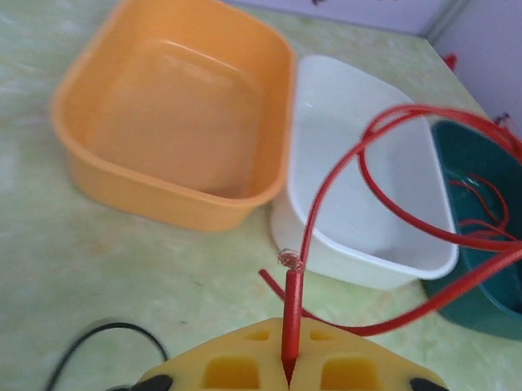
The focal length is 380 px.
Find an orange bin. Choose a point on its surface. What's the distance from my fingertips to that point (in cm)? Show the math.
Where the fingertips would meet: pixel (289, 314), depth ~ 9.5 cm
Orange bin: pixel (173, 106), depth ~ 36.0 cm
Ahead = object depth - fingertip depth = 36.0 - 9.5 = 26.5 cm
Right of the fingertips ~ -10.8 cm
Down from the fingertips ~ -11.6 cm
Total distance = sqrt(ahead**2 + right**2 + down**2) = sqrt(26.5**2 + (-10.8)**2 + (-11.6)**2) = 30.9 cm
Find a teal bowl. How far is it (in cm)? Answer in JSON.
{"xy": [503, 307], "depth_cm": 30.4}
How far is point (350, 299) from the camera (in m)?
0.33
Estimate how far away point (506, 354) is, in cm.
36.7
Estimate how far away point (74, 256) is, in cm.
25.2
